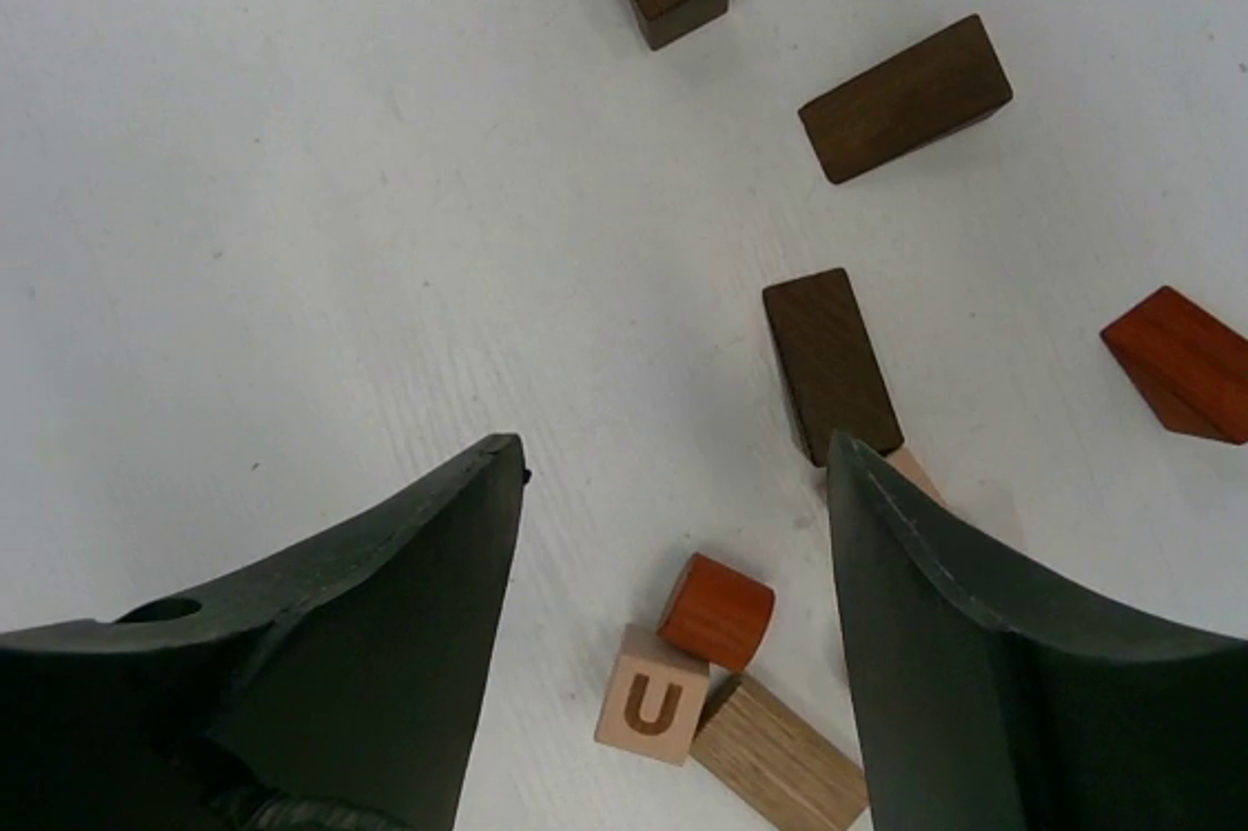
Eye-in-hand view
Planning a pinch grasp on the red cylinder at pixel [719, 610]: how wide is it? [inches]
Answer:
About 1.3 inches, judging by the image.
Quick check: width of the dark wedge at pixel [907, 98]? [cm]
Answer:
Somewhere near 3.1 centimeters.
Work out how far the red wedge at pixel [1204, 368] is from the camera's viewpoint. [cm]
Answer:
Approximately 27.3 centimeters.
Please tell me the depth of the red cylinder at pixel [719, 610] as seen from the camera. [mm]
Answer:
That's 271 millimeters.
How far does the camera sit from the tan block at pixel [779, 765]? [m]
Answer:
The depth is 0.284 meters.
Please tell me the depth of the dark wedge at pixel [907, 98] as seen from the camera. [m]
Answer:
I'd estimate 0.281 meters.
